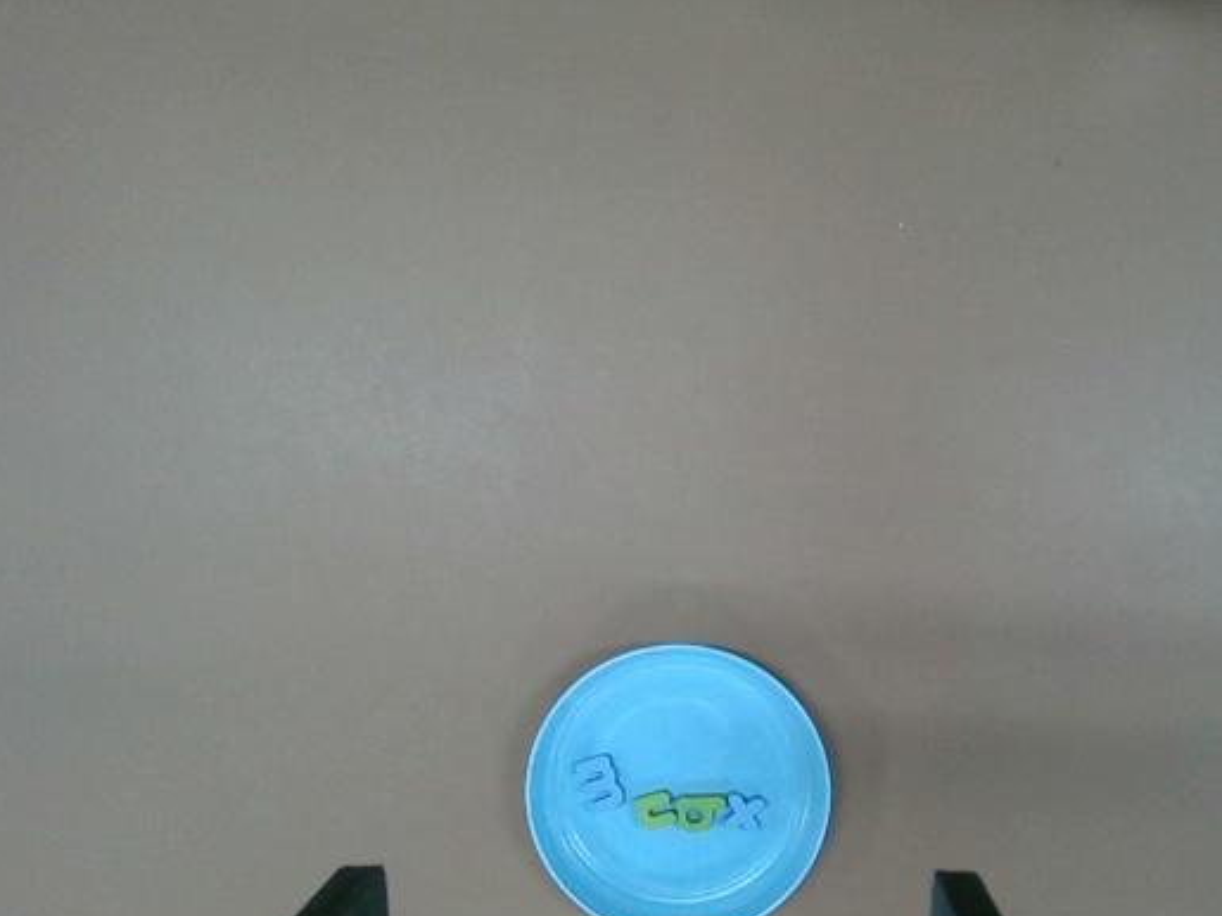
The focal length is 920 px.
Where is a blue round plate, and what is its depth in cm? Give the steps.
Location: (679, 772)
Opposite edges: (527, 793), (829, 793)
Size in the image = 829 − 527 = 302 px
Physical size ≈ 19.8 cm
Distance = focal length × physical size / size in the image = 920 × 19.8 / 302 = 60.3 cm
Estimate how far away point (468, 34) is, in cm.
58.7
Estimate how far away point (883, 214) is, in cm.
59.7
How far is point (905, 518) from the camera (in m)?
0.612
